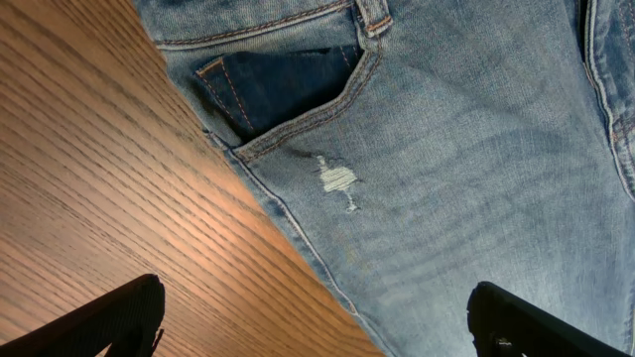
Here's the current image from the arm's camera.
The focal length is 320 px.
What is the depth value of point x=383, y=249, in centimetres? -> The depth is 22.4 centimetres.
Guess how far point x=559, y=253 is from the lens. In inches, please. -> Somewhere near 9.6 inches.
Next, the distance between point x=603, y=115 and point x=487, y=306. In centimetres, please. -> I get 19.1 centimetres.
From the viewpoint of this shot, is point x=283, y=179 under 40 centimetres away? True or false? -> true
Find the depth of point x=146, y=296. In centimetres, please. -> Roughly 8.7 centimetres.
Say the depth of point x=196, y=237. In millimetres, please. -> Around 203 millimetres.
